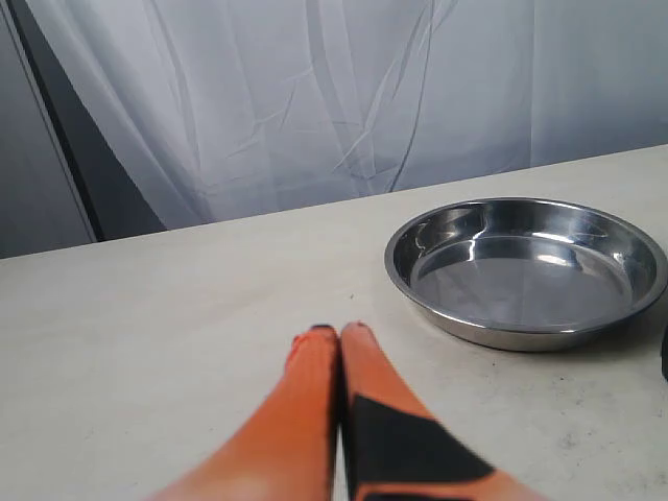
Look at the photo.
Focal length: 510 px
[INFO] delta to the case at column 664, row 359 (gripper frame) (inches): right: 9 / down: 6 / forward: 9
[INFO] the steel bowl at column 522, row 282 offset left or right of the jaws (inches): right: 7
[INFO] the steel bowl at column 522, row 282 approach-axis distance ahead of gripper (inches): 14
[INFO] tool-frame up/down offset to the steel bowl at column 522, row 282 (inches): down: 6
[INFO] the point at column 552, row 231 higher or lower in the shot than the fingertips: higher
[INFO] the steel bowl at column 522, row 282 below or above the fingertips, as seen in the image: above
